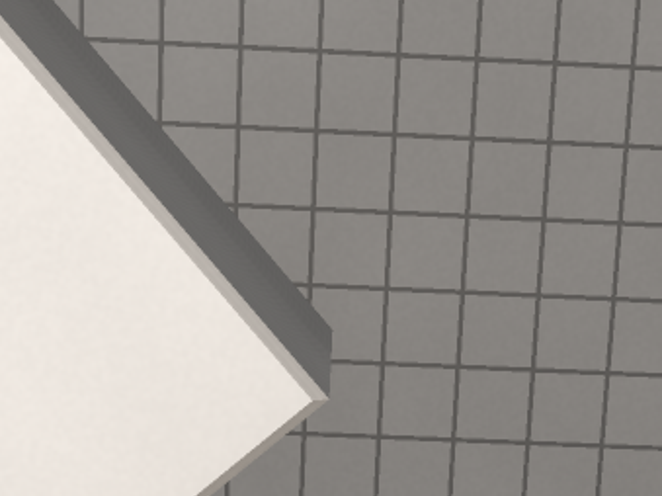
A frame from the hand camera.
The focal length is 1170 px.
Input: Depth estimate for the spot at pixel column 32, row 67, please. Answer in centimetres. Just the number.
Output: 10.3
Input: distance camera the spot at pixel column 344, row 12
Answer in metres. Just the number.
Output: 0.138
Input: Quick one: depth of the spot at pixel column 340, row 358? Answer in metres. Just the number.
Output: 0.143
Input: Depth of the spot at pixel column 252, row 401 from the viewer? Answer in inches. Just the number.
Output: 4.2
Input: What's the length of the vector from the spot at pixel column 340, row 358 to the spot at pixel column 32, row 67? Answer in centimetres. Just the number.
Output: 5.7
